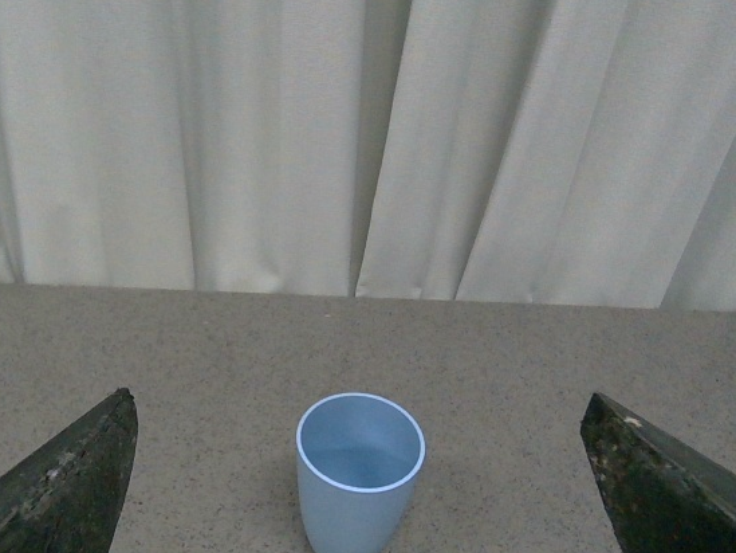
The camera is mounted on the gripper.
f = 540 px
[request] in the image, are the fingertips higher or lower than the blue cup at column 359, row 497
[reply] higher
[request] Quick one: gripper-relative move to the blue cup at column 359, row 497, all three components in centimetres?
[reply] right: 2.1 centimetres, then down: 17.0 centimetres, then forward: 12.9 centimetres
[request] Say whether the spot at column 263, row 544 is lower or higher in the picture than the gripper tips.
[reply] lower
